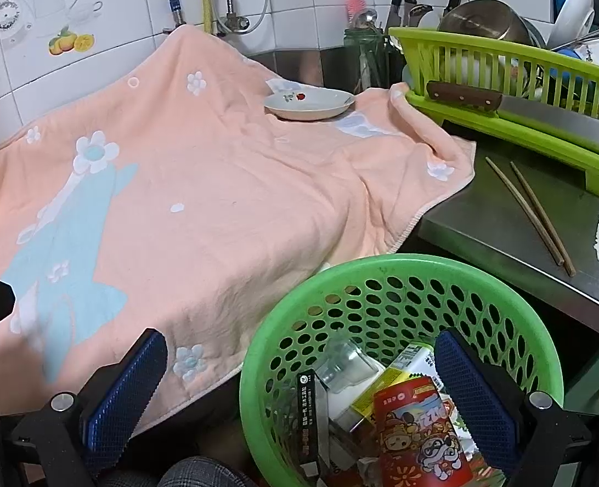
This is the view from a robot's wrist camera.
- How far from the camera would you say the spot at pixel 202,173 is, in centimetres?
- 47 centimetres
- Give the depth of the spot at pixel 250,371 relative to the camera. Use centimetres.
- 25 centimetres
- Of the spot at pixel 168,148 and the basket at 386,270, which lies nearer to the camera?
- the basket at 386,270
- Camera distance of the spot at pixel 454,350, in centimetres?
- 9 centimetres
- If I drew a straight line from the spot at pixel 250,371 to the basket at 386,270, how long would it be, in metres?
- 0.17 metres
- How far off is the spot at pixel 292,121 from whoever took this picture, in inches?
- 23 inches
